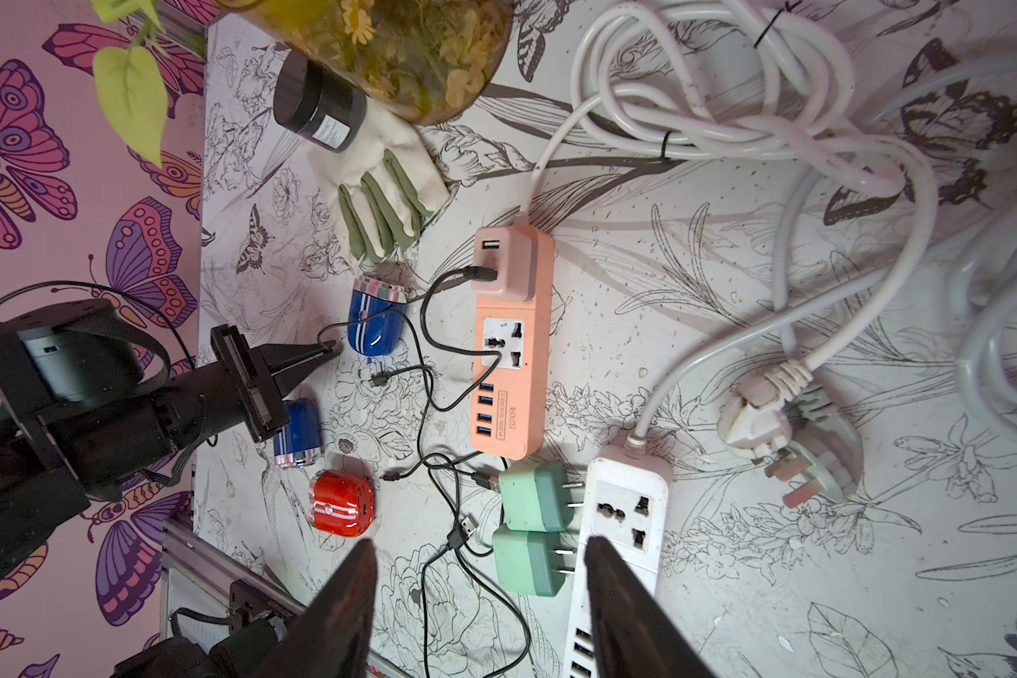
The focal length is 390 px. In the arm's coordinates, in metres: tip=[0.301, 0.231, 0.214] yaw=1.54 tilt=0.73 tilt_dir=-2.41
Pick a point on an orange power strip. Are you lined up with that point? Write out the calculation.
Orange power strip: at (511, 371)
Spot straight below the gripper: (633, 433)
Offset right in the picture: about -0.080 m
Offset up in the picture: about 0.037 m
Picture right, in the arm's axes = (cos(yaw), sin(yaw)) = (cos(1.54), sin(1.54)) = (0.031, 1.000)
Picture up, in the arm's axes = (-sin(yaw), cos(yaw)) = (-1.000, 0.031)
Move = offset right * picture right + offset up * picture up = -0.080 * (0.031, 1.000) + 0.037 * (-1.000, 0.031) = (-0.039, -0.079) m
Target = tip + move = (0.301, 0.231) + (-0.039, -0.079) = (0.262, 0.152) m
Distance to move = sqrt((-0.039)^2 + (-0.079)^2) = 0.088 m
Lined up (within 0.02 m)? 0.088 >= 0.02, so no
